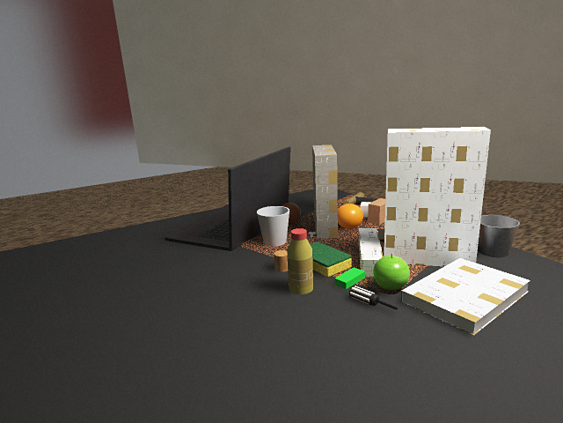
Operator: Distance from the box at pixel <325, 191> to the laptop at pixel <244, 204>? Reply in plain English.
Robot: About 21.0 centimeters.
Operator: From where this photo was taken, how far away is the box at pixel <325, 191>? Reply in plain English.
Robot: Maybe 100.3 centimeters.
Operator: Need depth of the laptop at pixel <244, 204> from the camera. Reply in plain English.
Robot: Depth: 100.4 centimeters.
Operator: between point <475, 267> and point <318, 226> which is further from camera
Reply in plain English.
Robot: Probably point <318, 226>.
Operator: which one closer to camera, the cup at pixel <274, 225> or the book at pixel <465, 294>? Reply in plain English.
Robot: Should be the book.
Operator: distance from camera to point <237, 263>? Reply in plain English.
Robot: Around 92.3 centimeters.
